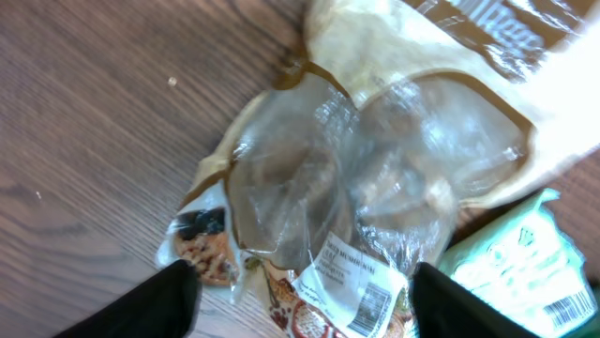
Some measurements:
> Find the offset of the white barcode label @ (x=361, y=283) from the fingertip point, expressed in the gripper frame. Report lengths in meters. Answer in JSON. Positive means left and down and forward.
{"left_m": -0.023, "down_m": 0.014, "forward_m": 0.011}
